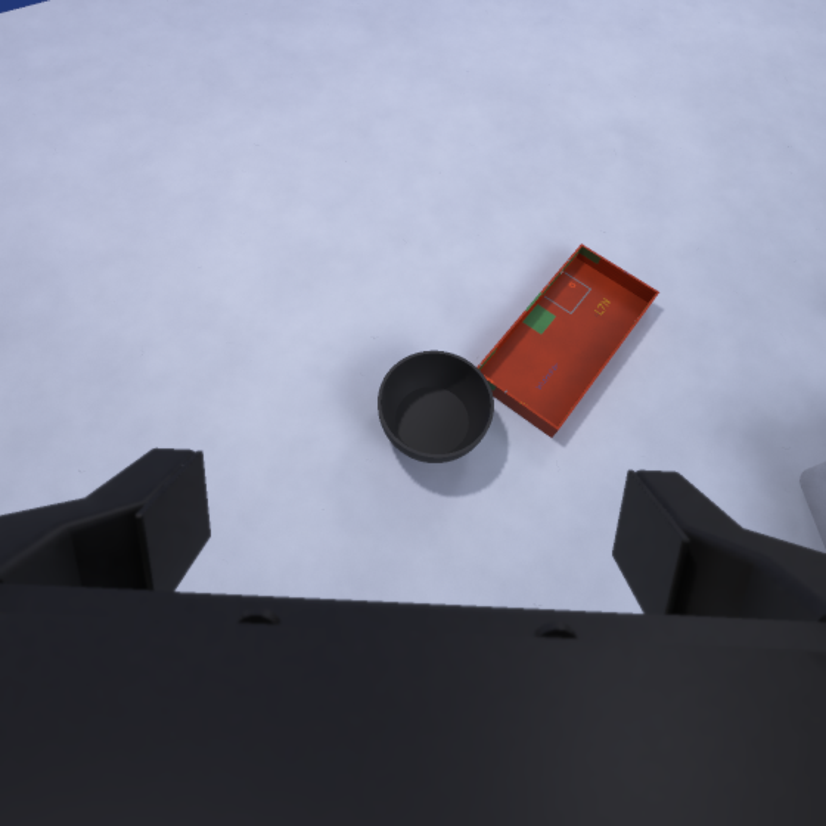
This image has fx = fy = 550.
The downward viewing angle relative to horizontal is 67°.
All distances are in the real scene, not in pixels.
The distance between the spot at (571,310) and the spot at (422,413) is 15 cm.
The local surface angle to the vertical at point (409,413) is 90°.
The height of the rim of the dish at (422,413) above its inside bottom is 3 cm.
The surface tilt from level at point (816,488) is 90°.
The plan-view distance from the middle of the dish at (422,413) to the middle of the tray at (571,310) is 13 cm.
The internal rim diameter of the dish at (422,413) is 7 cm.
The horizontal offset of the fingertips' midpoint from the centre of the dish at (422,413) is 13 cm.
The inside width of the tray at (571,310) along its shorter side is 7 cm.
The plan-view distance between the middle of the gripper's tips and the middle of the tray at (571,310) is 24 cm.
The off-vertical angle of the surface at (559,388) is 90°.
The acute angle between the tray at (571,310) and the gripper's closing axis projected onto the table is 54°.
